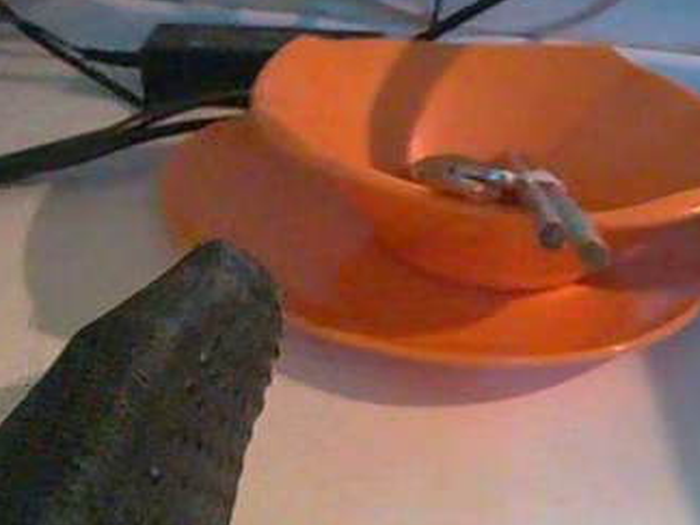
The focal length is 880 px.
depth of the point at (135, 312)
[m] 0.083 m.
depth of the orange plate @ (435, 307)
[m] 0.297 m.
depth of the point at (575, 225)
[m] 0.198 m.
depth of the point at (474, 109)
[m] 0.389 m.
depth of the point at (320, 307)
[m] 0.293 m.
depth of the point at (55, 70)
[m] 0.503 m.
